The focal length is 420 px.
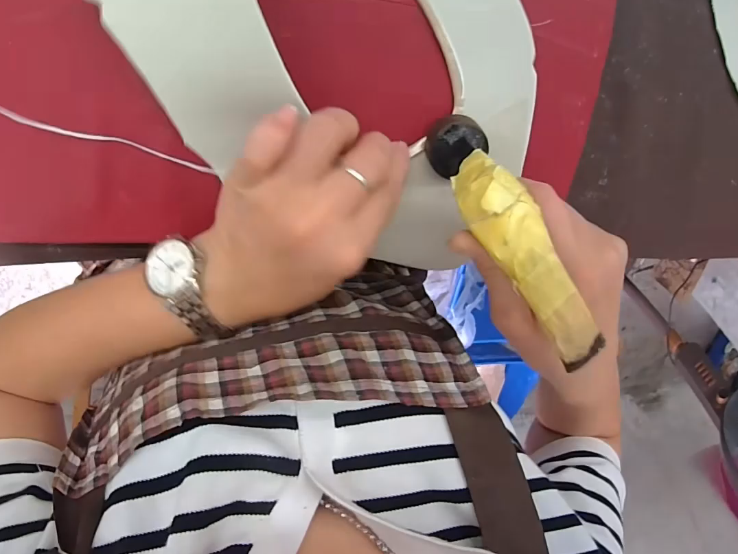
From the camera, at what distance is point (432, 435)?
20.2 cm

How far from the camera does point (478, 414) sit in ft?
0.708

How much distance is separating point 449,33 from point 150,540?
0.279 metres

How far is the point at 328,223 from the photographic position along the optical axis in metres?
0.178

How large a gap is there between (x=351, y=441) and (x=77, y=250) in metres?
0.216

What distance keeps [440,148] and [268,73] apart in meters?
0.100

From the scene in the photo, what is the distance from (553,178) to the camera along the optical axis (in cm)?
26.4

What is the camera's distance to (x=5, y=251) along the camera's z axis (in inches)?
8.58

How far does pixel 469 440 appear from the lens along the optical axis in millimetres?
203

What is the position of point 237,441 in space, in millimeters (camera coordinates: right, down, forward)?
(-55, 72, 168)

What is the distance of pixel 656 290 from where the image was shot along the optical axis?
1477 mm

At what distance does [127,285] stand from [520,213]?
0.695ft

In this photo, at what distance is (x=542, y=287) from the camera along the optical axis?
0.154 metres

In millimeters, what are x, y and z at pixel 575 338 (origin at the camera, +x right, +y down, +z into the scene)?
(78, 22, 144)

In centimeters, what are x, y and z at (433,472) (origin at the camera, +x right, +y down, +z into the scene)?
(3.5, 9.5, 19.3)

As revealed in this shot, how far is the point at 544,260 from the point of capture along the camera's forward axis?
0.155 metres
